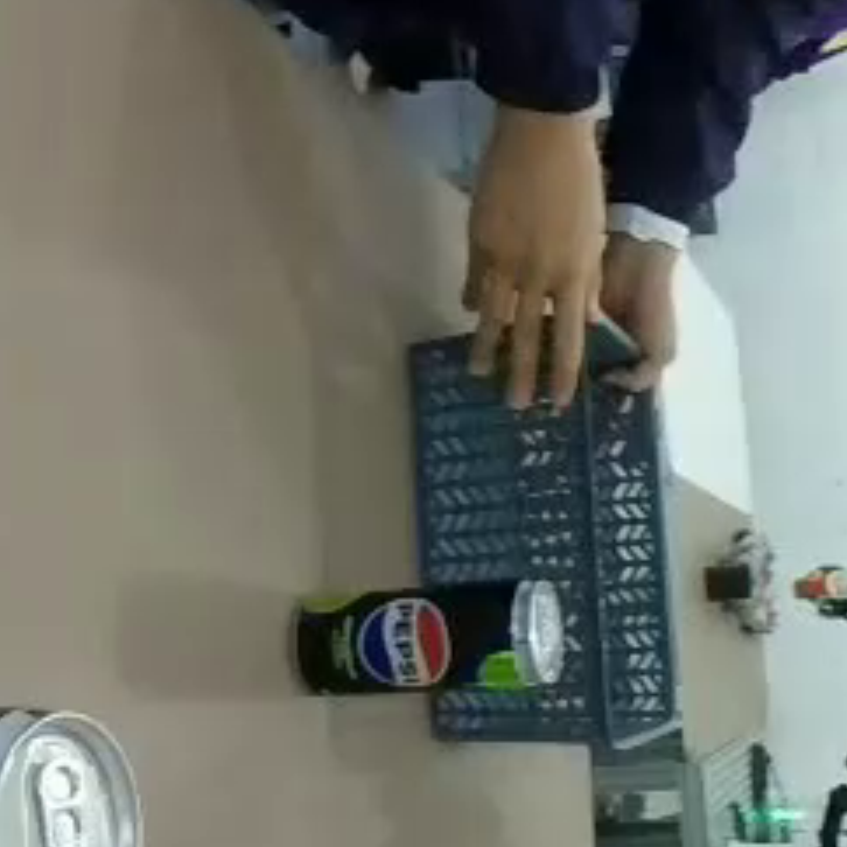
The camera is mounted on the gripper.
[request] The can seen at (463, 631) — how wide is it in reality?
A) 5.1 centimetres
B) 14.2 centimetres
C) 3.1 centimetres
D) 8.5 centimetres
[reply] A
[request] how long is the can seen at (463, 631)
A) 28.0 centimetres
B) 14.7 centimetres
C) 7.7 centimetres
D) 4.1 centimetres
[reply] B
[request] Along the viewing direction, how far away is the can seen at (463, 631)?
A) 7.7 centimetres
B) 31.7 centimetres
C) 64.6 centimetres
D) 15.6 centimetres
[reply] C
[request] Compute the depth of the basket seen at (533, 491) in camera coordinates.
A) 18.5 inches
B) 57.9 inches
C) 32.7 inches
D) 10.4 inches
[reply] C
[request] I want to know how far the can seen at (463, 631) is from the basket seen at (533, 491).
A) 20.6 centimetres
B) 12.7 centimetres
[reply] A
